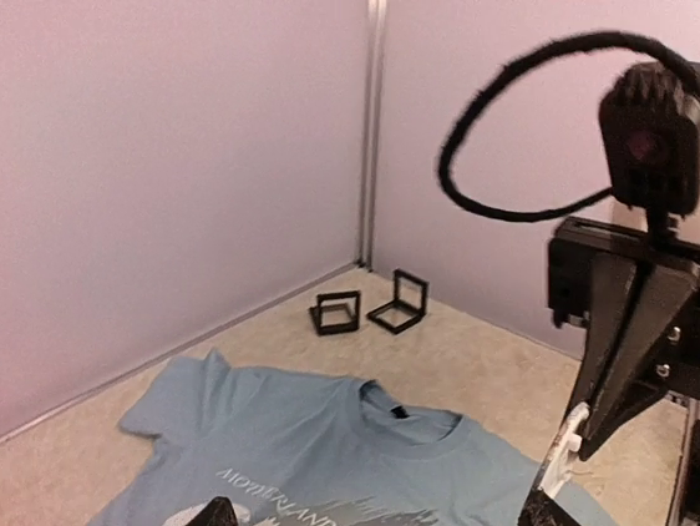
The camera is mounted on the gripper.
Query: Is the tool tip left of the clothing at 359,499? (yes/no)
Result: No
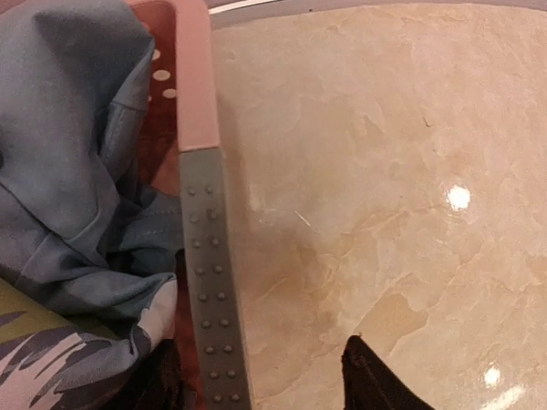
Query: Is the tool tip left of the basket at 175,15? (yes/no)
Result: No
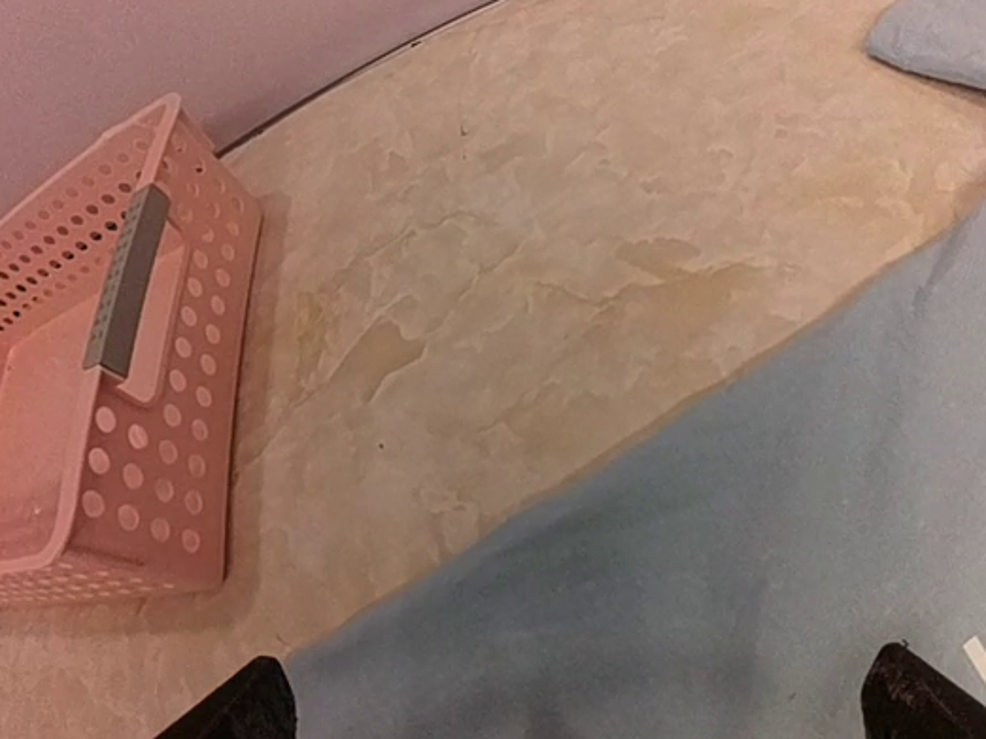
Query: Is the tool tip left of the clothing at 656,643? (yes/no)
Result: Yes
